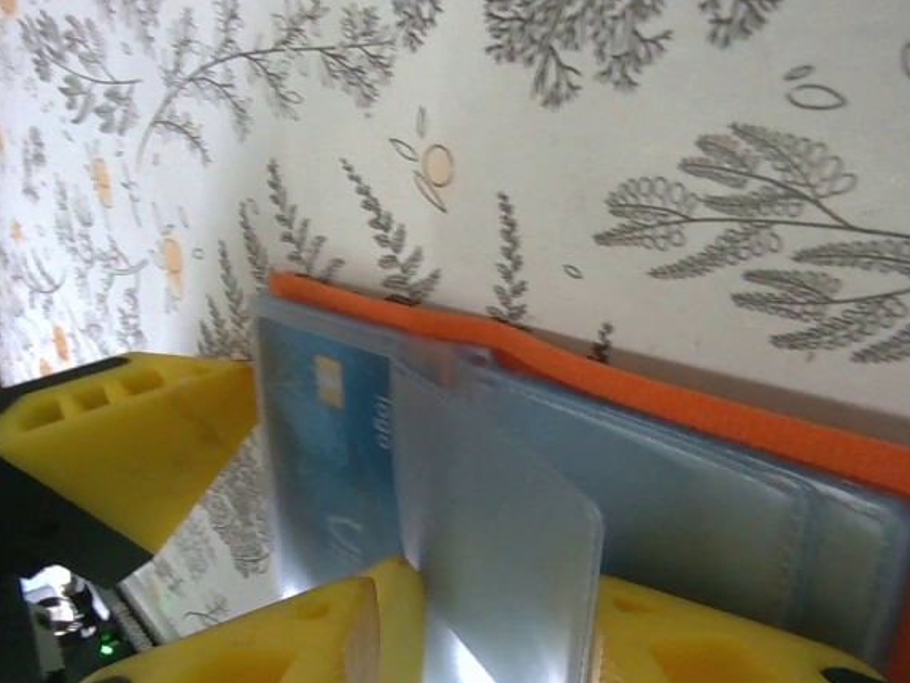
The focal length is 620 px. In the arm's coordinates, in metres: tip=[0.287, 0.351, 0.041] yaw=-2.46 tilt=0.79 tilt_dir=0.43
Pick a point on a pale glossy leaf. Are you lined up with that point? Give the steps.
Pale glossy leaf: at (500, 543)
Spot straight below the gripper: (527, 567)
Error right in the picture ≈ -0.006 m
Error up in the picture ≈ 0.002 m
Picture right, in the arm's axes = (cos(yaw), sin(yaw)) = (cos(-2.46), sin(-2.46)) = (-0.777, -0.630)
Picture up, in the arm's axes = (-sin(yaw), cos(yaw)) = (0.630, -0.777)
Move = error right · picture right + error up · picture up = -0.006 · (-0.777, -0.630) + 0.002 · (0.630, -0.777) = (0.006, 0.002) m
Goal = tip + move = (0.287, 0.351) + (0.006, 0.002) = (0.293, 0.353) m
Length of the move = √(0.006² + 0.002²) = 0.006 m
Lined up (within 0.02 m)? 0.006 < 0.02, so yes
